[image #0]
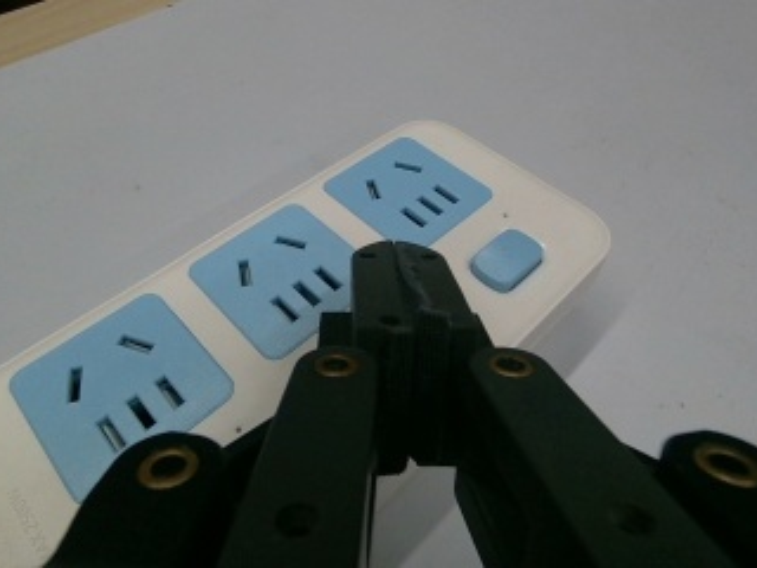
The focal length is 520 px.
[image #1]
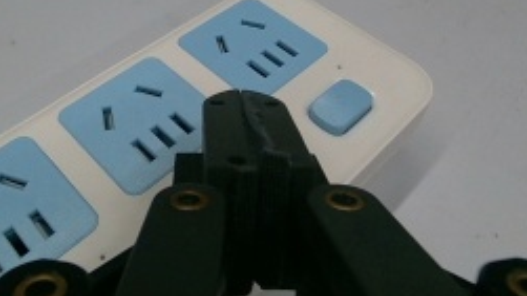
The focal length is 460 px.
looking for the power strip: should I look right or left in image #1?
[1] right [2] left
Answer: 2
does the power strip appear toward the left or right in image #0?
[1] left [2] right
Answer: 1
